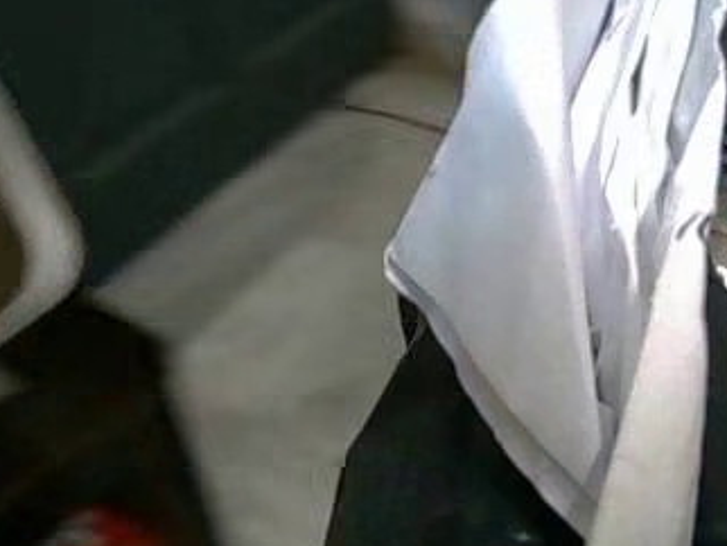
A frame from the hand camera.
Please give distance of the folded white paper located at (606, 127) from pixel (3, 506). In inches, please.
~18.1 inches
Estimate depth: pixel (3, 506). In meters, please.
~0.475 meters
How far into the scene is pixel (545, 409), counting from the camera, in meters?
~0.060 meters
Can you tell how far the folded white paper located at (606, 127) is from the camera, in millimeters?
~73 millimeters
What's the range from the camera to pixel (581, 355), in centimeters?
~5.9 centimeters
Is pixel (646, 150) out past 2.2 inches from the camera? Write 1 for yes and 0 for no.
1
